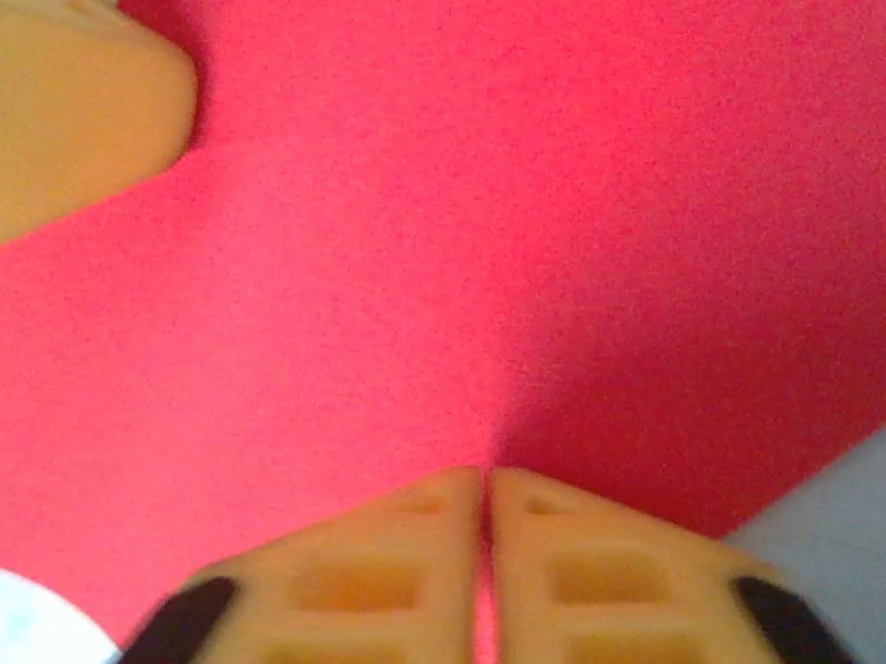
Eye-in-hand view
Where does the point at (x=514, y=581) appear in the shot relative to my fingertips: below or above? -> below
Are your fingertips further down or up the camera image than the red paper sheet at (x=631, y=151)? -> down
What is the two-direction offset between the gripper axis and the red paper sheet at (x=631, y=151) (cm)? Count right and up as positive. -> (+2, +5)
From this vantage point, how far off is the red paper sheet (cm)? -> 8
